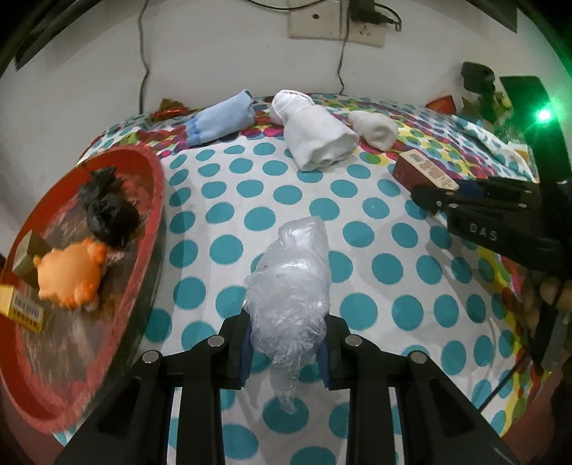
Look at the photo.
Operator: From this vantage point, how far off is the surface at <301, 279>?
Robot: 3.7 inches.
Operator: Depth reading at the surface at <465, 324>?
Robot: 4.4 inches.
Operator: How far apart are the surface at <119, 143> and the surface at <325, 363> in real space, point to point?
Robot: 15.2 inches.
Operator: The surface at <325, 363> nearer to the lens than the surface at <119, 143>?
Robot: Yes.
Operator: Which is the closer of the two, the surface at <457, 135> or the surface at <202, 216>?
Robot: The surface at <202, 216>.
